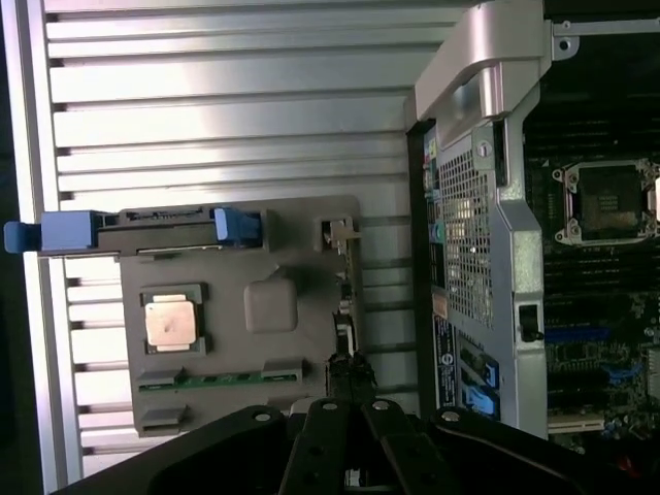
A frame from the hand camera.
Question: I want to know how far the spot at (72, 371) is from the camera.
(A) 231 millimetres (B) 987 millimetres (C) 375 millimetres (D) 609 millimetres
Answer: C

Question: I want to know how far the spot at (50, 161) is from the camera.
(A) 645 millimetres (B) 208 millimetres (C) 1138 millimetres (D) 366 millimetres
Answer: D

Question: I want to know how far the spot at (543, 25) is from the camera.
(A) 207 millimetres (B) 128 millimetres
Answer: A

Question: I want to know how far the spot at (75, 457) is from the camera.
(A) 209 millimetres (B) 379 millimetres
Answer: B

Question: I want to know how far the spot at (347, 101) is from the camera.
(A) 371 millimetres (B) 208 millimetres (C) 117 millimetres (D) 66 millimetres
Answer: A

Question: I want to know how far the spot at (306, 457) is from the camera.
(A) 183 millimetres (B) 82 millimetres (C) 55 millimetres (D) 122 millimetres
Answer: B

